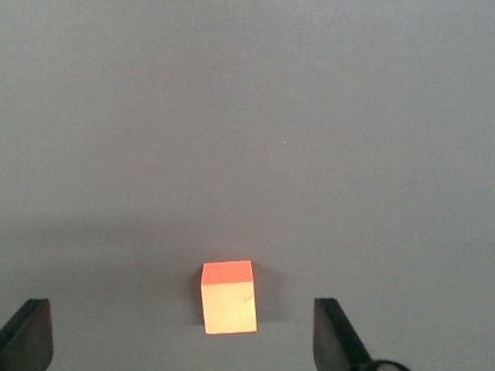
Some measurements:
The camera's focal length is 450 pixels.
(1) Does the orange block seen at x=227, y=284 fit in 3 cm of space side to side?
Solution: no
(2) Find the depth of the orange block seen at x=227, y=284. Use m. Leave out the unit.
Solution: 0.515
